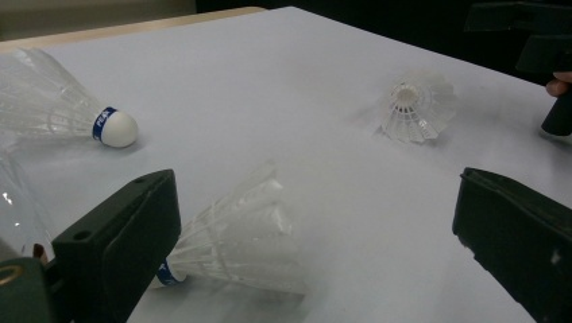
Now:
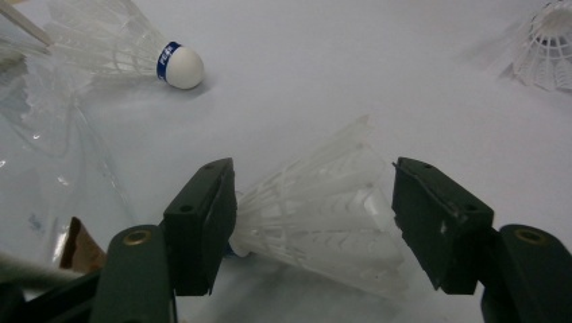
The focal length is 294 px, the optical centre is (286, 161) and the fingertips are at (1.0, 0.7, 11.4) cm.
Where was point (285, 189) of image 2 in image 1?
[214, 216]
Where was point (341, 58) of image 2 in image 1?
[257, 121]
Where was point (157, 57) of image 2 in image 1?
[93, 119]
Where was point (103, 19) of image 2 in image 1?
[41, 87]
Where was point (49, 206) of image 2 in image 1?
out of view
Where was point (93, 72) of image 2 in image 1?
[21, 132]
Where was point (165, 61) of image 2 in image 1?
[101, 123]
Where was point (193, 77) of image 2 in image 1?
[128, 137]
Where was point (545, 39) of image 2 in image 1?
[401, 108]
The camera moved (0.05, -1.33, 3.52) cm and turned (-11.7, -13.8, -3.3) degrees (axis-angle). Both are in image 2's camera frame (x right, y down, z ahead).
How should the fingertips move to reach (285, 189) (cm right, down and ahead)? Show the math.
Match in image 1: (214, 216)
Lens distortion: small
Corrected for the turn = (214, 216) rotated by (11.7, 13.8, 3.3) degrees = (286, 152)
Shift in y = 152 - 189 = -37 px
Pixels from centre = 152 - 161 = -9 px
Depth = (focal length * move down - pixels from centre * move ahead) / shift = (294 * (-1.33) - (-9) * 3.52) / (-37) = (-391.02 - (-31.68)) / (-37) = -359.34 / (-37) = 9.7 cm
Right of the camera = (x - centre x) * depth / focal length = (285 - 286) * 9.7 / 294 = 0.0 cm
Down from the camera = (y - centre y) * depth / focal length = (189 - 161) * 9.7 / 294 = 0.9 cm
From the fingertips = (right, down, depth) - fingertips = (0.0, 0.9, 9.7) - (1.0, 0.7, 11.4) = (-1.0, 0.2, -1.7) cm
Is that point where the fingertips would close? yes
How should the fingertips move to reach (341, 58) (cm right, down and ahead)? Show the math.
Match in image 1: (257, 121)
Lens distortion: small
Corrected for the turn = (257, 121) rotated by (11.7, 13.8, 3.3) degrees = (333, 57)
Shift in x = 333 - 341 = -8 px, too small to triangulate
Depth by eye ~ 21.2 cm
Right of the camera = (x - centre x) * depth / focal length = (341 - 286) * 21.2 / 294 = 4.0 cm
Down from the camera = (y - centre y) * depth / focal length = (58 - 161) * 21.2 / 294 = -7.4 cm
From the fingertips = (right, down, depth) - fingertips = (4.0, -7.4, 21.2) - (1.0, 0.7, 11.4) = (3.0, -8.1, 9.8) cm
Is that point where the fingertips would close? no
